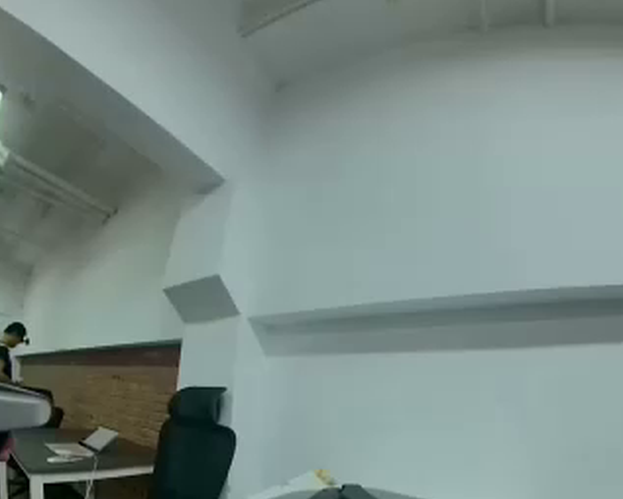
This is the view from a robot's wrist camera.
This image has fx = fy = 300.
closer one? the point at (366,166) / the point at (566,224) the point at (566,224)
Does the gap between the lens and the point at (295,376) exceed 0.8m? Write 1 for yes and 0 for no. 1
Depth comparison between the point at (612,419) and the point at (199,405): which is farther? the point at (199,405)
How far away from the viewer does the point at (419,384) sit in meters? 0.922m
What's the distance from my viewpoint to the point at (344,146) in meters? 1.435m
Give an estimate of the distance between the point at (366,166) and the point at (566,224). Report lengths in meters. 0.806m
